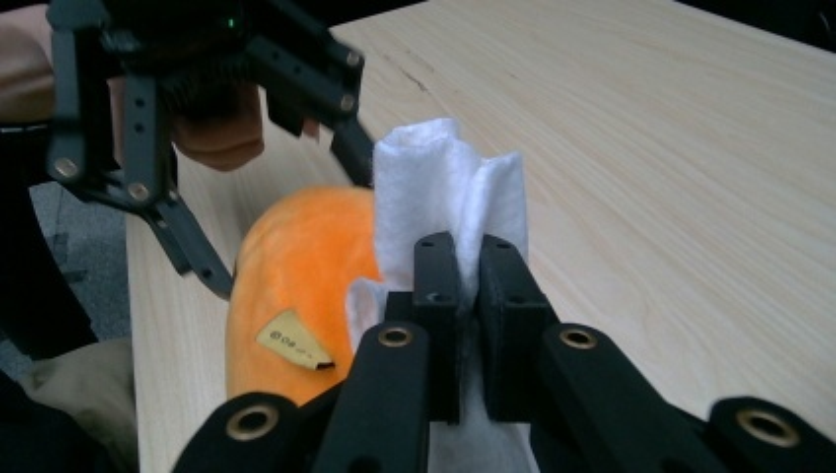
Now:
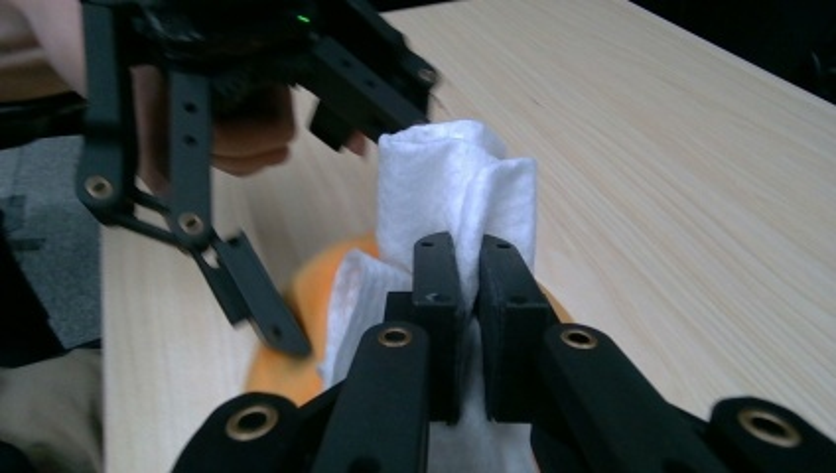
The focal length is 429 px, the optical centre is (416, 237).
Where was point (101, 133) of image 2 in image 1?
moved
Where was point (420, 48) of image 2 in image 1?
[404, 41]
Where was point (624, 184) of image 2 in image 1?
[596, 136]
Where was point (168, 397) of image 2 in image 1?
[187, 344]
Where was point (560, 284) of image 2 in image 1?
[535, 225]
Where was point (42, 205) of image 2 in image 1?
[83, 240]
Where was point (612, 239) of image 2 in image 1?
[584, 183]
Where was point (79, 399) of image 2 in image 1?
[118, 372]
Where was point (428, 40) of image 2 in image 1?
[409, 33]
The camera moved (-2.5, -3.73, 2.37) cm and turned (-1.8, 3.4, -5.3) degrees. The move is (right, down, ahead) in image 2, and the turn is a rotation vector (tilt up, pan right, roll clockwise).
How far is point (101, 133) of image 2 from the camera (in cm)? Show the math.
Same point in image 1: it moved, so can't triangulate
Depth by eye ≈ 11.7 cm
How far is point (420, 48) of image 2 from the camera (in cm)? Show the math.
Same point in image 1: (404, 41)
Lens distortion: small
Corrected for the turn = (404, 41) rotated by (1.8, -3.4, 5.3) degrees = (397, 23)
Parallax in y = 23 - 48 = -25 px
Pixels from centre = 23 - 237 = -214 px
Depth = (focal length × move down - pixels from centre × move ahead) / parallax = (429 × (-3.73) - (-214) × 2.37) / (-25) = (-1600.17 - (-507.18)) / (-25) = -1092.99 / (-25) = 43.7 cm
